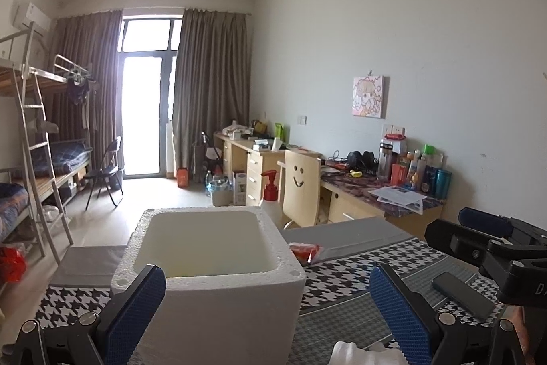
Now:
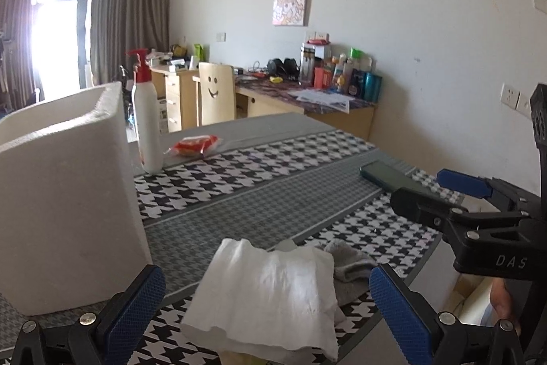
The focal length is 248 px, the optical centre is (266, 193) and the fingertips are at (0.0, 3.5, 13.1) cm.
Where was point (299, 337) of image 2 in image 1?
out of view
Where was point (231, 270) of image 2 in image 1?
out of view
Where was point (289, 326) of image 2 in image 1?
out of view
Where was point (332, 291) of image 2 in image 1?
out of view
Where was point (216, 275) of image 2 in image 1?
out of view
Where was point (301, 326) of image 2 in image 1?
out of view
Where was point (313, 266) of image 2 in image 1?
[397, 363]
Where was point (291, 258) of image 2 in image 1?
[382, 357]
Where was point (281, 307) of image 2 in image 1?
out of view
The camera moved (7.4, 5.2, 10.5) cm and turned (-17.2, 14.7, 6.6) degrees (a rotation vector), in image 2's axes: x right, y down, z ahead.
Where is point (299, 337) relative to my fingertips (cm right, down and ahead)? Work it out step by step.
In image 1: out of view, so can't triangulate
Depth by eye: about 13.6 cm
Right of the camera: about 2.1 cm
Down from the camera: about 9.0 cm
From the fingertips = (right, down, depth) - fingertips = (2.1, 9.0, 13.6) - (0.0, 3.5, 13.1) = (2.1, 5.5, 0.5) cm
Would the fingertips close on that exact spot? no
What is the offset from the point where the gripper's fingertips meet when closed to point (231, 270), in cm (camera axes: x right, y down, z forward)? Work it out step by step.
In image 1: out of view, so can't triangulate
Depth by eye: about 18.9 cm
Right of the camera: about -2.8 cm
Down from the camera: about 6.1 cm
From the fingertips = (right, down, depth) - fingertips = (-2.8, 6.1, 18.9) - (0.0, 3.5, 13.1) = (-2.8, 2.6, 5.8) cm
Would the fingertips close on that exact spot? no
